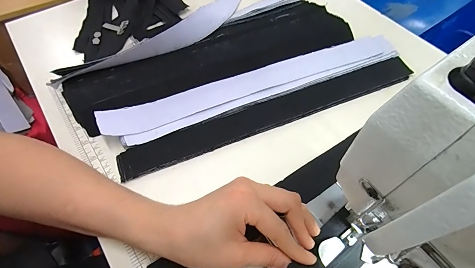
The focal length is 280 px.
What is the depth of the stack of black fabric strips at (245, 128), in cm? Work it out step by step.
Edge pixels: (118, 167), (405, 64)
Real size: about 39.0 cm
Apparent size = sqrt((405 - 118)^2 + (167 - 64)^2) = 305 px
Depth = focal length * real size / apparent size = 280 * 39.0 / 305 = 35.8 cm
